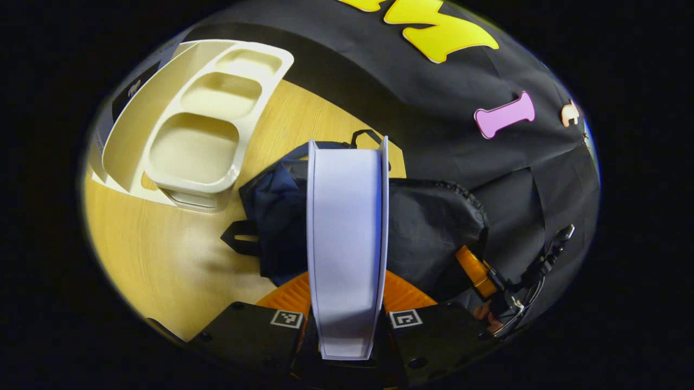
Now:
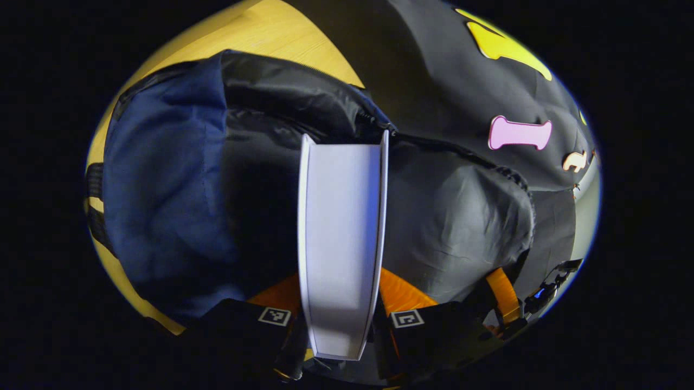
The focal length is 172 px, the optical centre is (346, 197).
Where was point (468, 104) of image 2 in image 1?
[448, 113]
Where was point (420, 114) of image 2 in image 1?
[419, 133]
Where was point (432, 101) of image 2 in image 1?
[422, 121]
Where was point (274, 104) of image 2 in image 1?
hidden
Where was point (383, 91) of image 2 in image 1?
[383, 126]
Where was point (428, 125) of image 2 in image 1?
[429, 139]
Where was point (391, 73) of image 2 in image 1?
[381, 113]
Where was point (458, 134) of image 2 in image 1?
[456, 138]
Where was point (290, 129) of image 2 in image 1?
hidden
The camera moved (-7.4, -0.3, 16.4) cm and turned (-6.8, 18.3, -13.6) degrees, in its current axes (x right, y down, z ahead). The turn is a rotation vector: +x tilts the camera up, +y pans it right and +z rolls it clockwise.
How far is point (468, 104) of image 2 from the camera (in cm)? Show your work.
Match in image 1: (448, 113)
Lens distortion: too large to triangulate
Depth ≈ 30.4 cm
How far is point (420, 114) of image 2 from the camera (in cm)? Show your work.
Match in image 1: (419, 133)
Lens distortion: too large to triangulate
Depth ≈ 43.3 cm
